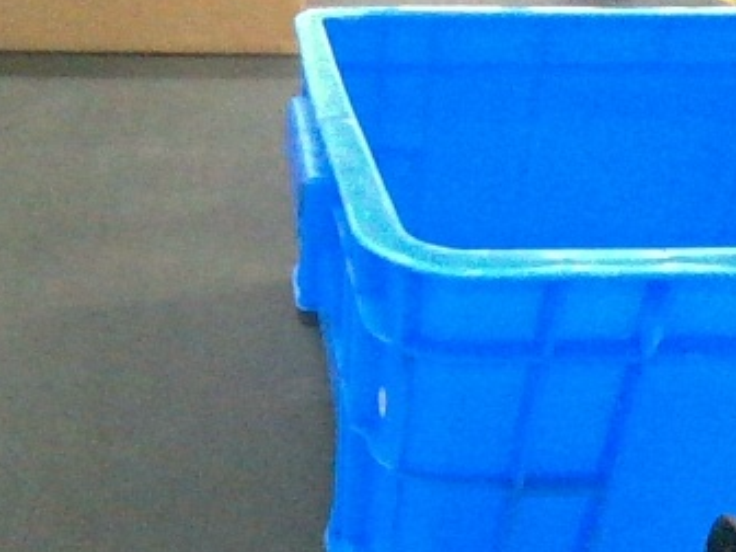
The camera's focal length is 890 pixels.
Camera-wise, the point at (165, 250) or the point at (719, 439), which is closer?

The point at (719, 439)

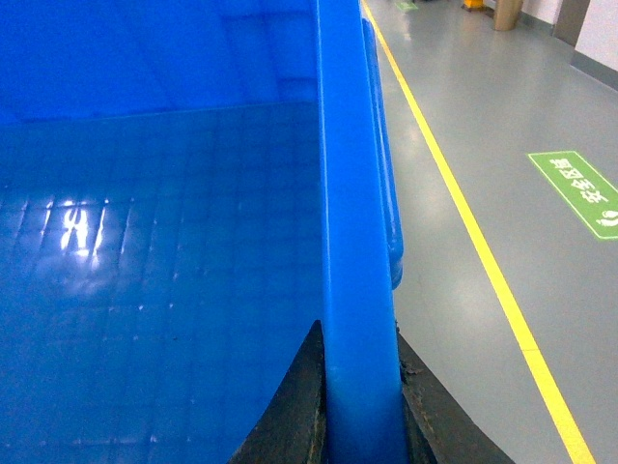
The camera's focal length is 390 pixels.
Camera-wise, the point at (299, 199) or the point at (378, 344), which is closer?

The point at (378, 344)

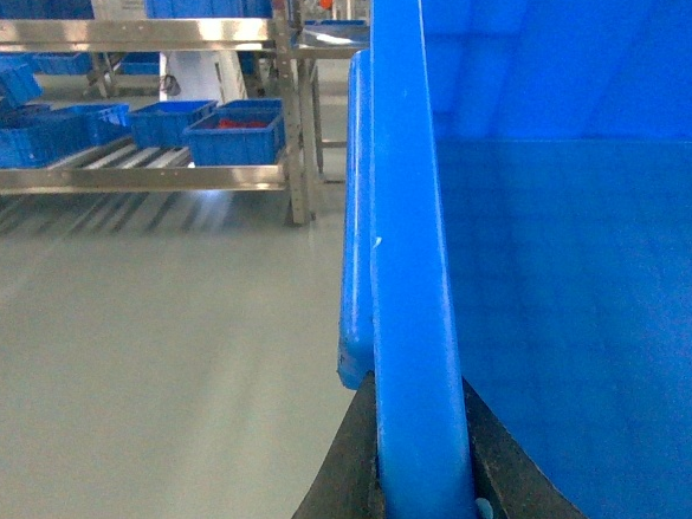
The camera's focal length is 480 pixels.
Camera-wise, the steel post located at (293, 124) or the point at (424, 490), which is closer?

The point at (424, 490)

